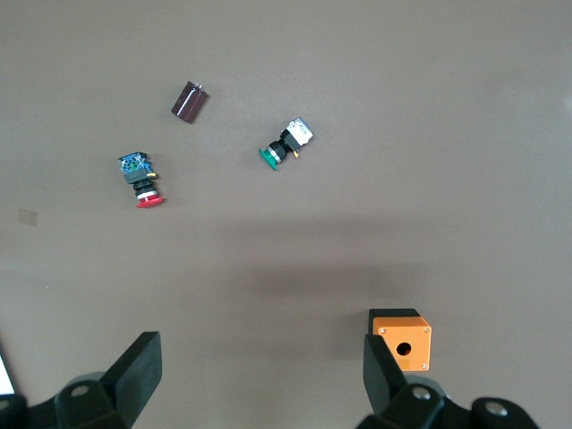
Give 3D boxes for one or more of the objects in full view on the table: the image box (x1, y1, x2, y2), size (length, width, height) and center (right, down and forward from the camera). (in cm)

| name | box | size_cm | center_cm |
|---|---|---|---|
| dark brown cylinder | [172, 81, 208, 123] | [5.2, 3.1, 2.3] | [-13.7, -16.1, 50.0] |

